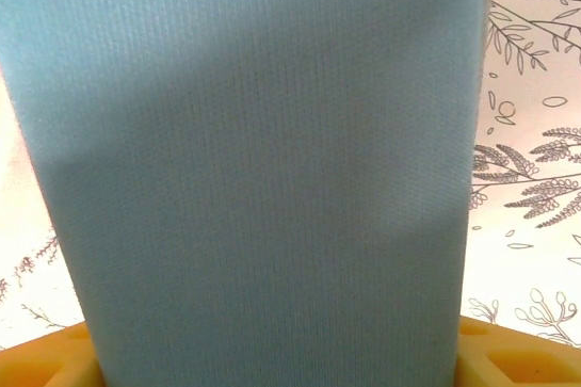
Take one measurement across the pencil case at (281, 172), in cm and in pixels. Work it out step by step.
Actual span ~ 5.8 cm
Endpoints: (36, 172), (470, 172)
Span in the image = 470 - 36 = 434 px
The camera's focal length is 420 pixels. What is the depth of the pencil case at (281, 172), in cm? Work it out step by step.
Depth = focal length * actual span / span in the image = 420 * 5.8 / 434 = 5.6 cm
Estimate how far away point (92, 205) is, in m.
0.055
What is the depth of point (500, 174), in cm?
16.1
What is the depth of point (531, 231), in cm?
16.1
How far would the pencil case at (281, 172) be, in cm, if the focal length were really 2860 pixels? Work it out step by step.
Depth = focal length * actual span / span in the image = 2860 * 5.8 / 434 = 38.2 cm
